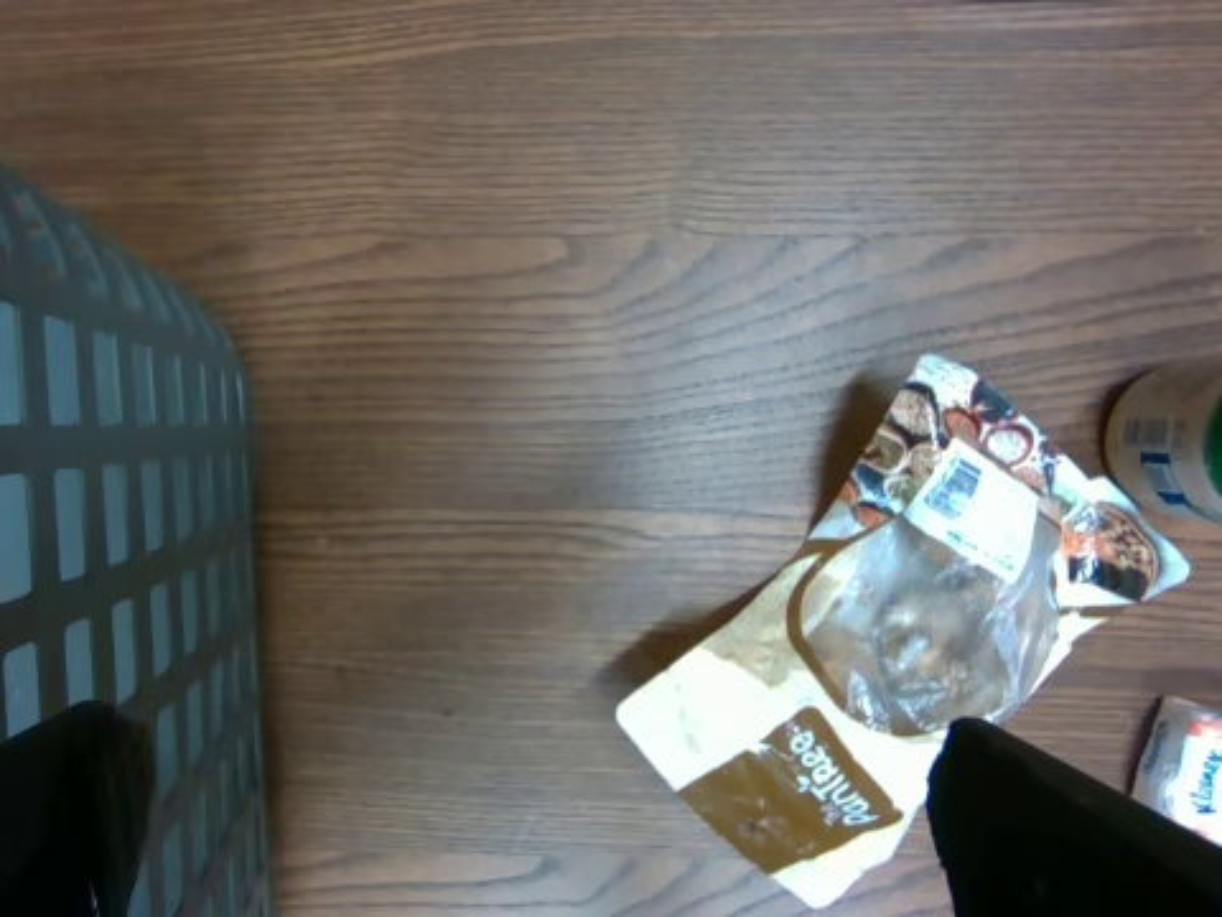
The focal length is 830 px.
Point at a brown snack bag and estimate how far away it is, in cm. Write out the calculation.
Pixel: (917, 620)
Opposite edges: (729, 841), (1062, 457)
Apparent size = sqrt((1062 - 729)**2 + (841 - 457)**2) = 508 px
Physical size ~ 20.9 cm
Depth = focal length * physical size / apparent size = 830 * 20.9 / 508 = 34.1 cm
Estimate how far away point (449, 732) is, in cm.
38.5
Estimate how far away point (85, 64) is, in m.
0.380
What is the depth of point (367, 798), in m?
0.388
